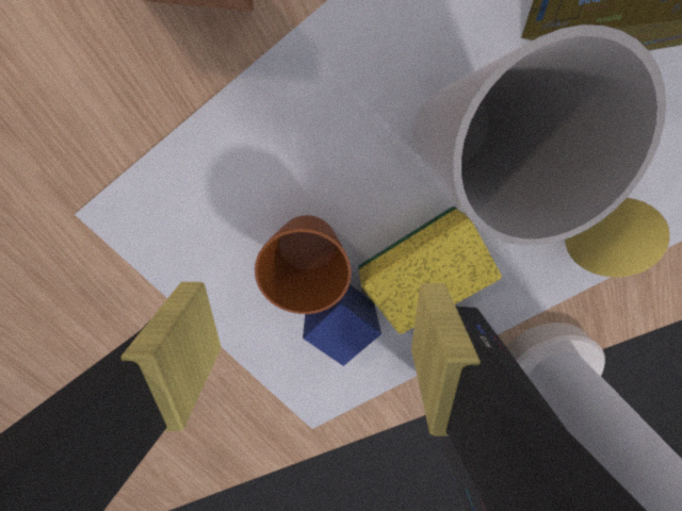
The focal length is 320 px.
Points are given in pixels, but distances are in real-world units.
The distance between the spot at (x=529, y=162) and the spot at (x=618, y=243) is 90 millimeters.
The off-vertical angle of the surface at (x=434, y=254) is 90°.
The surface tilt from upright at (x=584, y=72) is 6°.
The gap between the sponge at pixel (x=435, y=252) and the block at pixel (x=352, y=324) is 7 millimeters.
